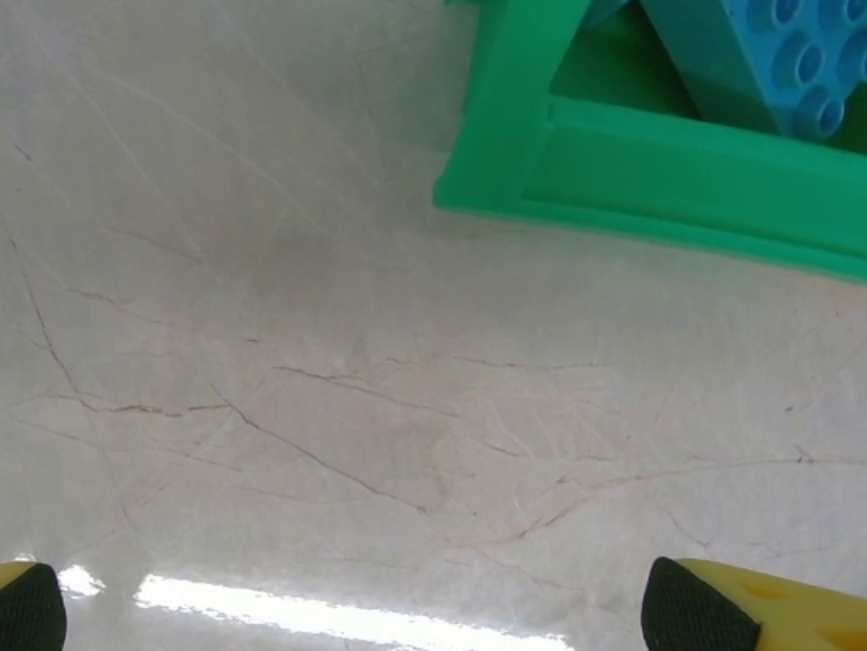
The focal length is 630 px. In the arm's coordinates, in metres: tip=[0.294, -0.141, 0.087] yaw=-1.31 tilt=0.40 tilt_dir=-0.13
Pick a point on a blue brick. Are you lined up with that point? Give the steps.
Blue brick: at (756, 35)
Going straight down, the gripper lands at: (308, 471)
Error right in the image ≈ 0.089 m
Error up in the image ≈ 0.096 m
Image right, in the arm's axes = (cos(yaw), sin(yaw)) = (cos(-1.31), sin(-1.31)) = (0.258, -0.966)
Image up, in the arm's axes = (-sin(yaw), cos(yaw)) = (0.966, 0.258)
Move = error right × image right + error up × image up = 0.089 × (0.258, -0.966) + 0.096 × (0.966, 0.258) = (0.116, -0.061) m
Goal = tip + move = (0.294, -0.141) + (0.116, -0.061) = (0.410, -0.202) m
Length of the move = √(0.116² + (-0.061)²) = 0.131 m
Lined up (within 0.02 m)? 0.131 ≥ 0.02, so no
